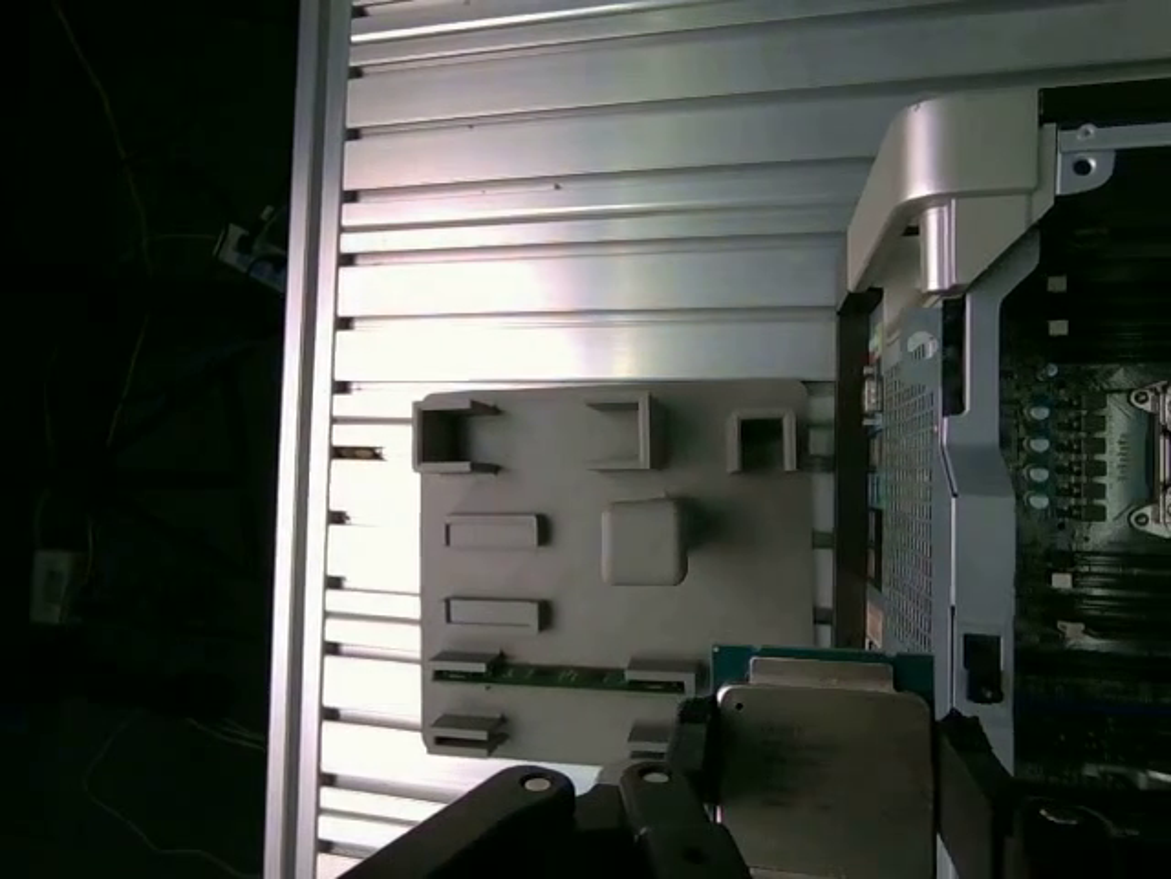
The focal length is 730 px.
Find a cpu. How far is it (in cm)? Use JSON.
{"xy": [824, 788], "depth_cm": 12.2}
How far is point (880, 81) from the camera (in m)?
0.362
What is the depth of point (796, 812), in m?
0.123
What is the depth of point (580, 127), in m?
0.395
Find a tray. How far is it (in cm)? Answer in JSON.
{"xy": [615, 552], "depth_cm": 25.2}
